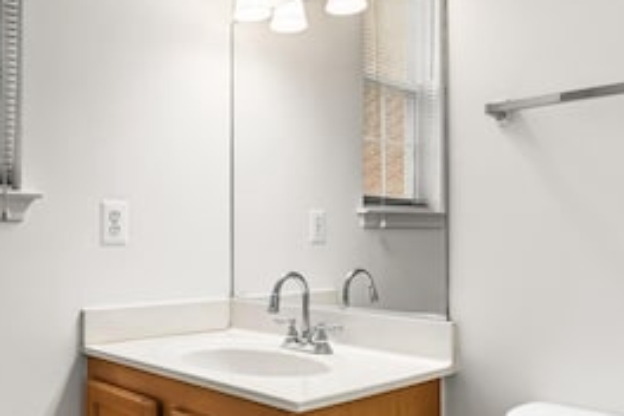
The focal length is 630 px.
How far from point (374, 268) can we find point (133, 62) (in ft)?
3.12

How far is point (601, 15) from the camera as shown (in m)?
1.51

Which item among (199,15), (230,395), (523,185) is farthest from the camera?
(199,15)

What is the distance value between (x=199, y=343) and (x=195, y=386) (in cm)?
46

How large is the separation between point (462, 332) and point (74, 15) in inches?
53.7

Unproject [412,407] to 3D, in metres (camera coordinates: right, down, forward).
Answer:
(0.23, 0.48, 1.54)

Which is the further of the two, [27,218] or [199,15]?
[199,15]

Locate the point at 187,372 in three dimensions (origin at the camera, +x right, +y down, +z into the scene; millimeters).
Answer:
(-294, 385, 1424)

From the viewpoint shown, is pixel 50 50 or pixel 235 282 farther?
pixel 235 282

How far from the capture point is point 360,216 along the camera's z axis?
1887 millimetres

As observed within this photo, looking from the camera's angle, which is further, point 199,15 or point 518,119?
point 199,15

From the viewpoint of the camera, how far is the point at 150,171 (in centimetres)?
194

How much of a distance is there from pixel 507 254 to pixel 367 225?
412mm

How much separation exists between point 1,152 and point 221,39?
35.4 inches

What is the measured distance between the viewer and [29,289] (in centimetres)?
161

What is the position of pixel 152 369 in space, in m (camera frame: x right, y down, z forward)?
(-0.40, 0.40, 1.50)

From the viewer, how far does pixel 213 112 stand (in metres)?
2.14

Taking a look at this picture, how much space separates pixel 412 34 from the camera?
180 cm

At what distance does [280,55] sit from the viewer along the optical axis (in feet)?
6.98

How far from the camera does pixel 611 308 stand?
1443mm

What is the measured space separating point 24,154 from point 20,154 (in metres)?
0.01

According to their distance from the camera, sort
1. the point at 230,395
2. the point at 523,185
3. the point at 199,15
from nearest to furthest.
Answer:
the point at 230,395, the point at 523,185, the point at 199,15

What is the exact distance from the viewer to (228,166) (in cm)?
217
